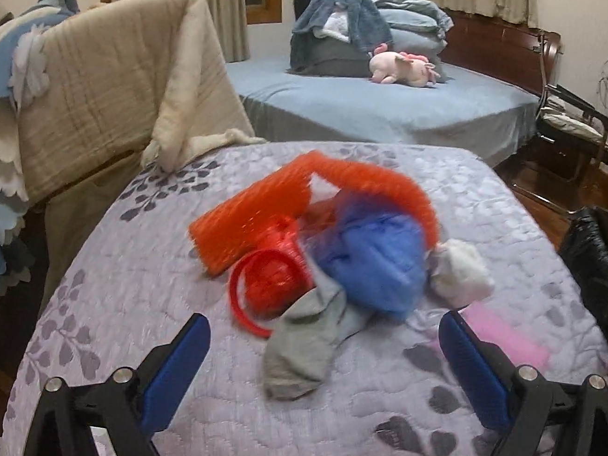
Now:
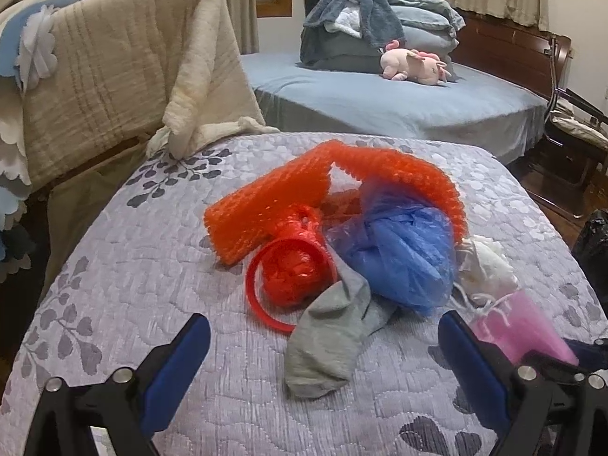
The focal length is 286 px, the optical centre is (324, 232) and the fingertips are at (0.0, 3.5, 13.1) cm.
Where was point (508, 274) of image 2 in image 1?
[483, 277]
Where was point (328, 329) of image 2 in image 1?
[304, 334]
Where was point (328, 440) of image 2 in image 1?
[306, 437]
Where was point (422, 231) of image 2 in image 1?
[392, 238]
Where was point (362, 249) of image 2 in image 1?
[337, 257]
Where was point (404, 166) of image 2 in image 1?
[373, 177]
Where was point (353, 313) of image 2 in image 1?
[328, 318]
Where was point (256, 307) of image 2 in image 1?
[239, 314]
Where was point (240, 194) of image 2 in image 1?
[222, 208]
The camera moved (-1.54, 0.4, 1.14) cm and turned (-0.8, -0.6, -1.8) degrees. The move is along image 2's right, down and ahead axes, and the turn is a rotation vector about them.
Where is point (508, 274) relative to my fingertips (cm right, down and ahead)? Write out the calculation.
Same point in image 1: (483, 277)
Lens distortion: too large to triangulate
Estimated depth ~ 17.8 cm
Right of the camera ~ 13.6 cm
Down from the camera ~ 3.1 cm
Offset = (right, down, depth) - fingertips = (13.6, 3.1, 17.8) - (0.0, 3.5, 13.1) = (13.6, -0.4, 4.7) cm
Is that point where the fingertips would close? no
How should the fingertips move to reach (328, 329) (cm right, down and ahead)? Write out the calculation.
Same point in image 1: (304, 334)
Lens distortion: too large to triangulate
Estimated depth ~ 15.8 cm
Right of the camera ~ 0.2 cm
Down from the camera ~ 5.6 cm
Offset = (right, down, depth) - fingertips = (0.2, 5.6, 15.8) - (0.0, 3.5, 13.1) = (0.2, 2.1, 2.7) cm
Is that point where the fingertips would close? no
